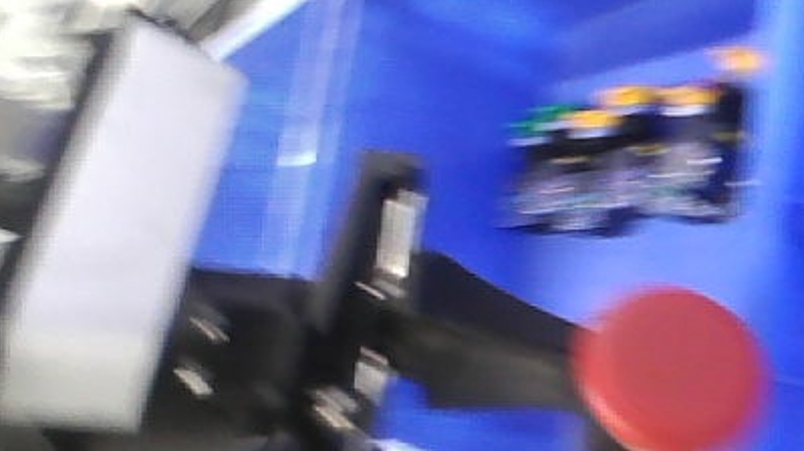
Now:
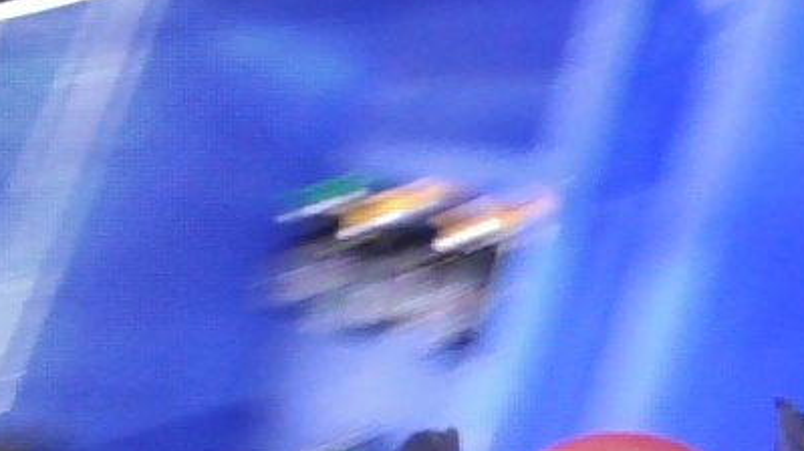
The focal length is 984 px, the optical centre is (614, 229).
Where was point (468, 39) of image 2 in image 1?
out of view
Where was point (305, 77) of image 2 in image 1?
[509, 25]
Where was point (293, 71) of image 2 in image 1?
[498, 21]
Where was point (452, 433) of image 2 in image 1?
on the gripper
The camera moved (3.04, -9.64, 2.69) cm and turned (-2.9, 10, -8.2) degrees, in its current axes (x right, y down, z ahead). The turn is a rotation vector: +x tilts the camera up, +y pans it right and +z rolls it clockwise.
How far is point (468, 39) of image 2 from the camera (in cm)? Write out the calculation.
Same point in image 1: out of view, so can't triangulate
Depth by eye ≈ 50.1 cm
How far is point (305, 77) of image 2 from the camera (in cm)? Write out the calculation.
Same point in image 1: (509, 25)
Lens distortion: small
Corrected for the turn = (509, 25) rotated by (2.9, -10, 8.2) degrees = (364, -61)
Disparity in y = -61 - 77 = -138 px
Pixels from centre = -61 - 229 = -290 px
Depth = (focal length * move down - pixels from centre * move ahead) / disparity = (984 * (-9.64) - (-290) * 2.69) / (-138) = (-9485.76 - (-780.1)) / (-138) = -8705.66 / (-138) = 63.1 cm
